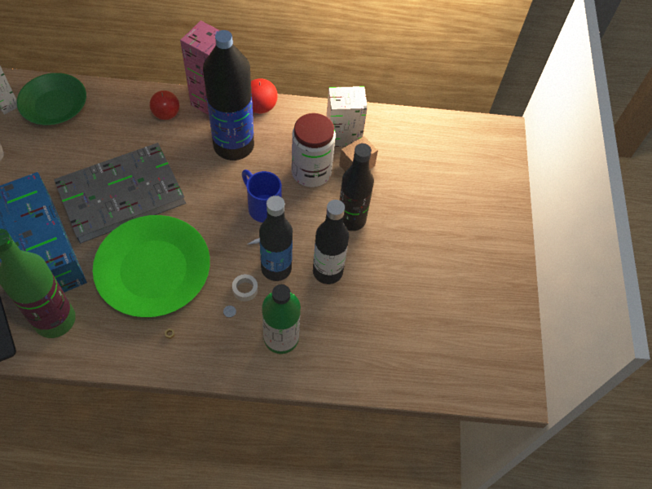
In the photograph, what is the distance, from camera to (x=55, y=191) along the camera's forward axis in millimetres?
1461

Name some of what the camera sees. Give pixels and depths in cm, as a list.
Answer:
- plate (151, 266): 138.5 cm
- bottle (357, 188): 132.6 cm
- jar (312, 149): 138.7 cm

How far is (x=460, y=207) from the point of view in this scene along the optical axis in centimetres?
149.6

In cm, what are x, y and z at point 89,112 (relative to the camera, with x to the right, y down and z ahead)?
(-51.5, -28.6, 156.4)

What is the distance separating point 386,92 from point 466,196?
64.2 cm

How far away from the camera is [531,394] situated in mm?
1305

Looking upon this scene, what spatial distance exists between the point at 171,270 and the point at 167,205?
14.1 centimetres

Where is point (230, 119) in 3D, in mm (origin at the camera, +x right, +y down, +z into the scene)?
(-187, -244, 1405)

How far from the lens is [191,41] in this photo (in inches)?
55.85

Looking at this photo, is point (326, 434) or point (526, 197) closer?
point (526, 197)

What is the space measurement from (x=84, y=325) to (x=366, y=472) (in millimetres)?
929

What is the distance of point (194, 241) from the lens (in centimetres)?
140.3

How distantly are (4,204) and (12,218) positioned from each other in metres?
0.038

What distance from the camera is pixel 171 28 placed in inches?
74.54

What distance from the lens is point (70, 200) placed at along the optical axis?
56.10 inches

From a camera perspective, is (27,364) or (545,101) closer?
(27,364)

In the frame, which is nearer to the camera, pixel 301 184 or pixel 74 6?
pixel 301 184

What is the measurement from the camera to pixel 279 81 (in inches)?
80.35
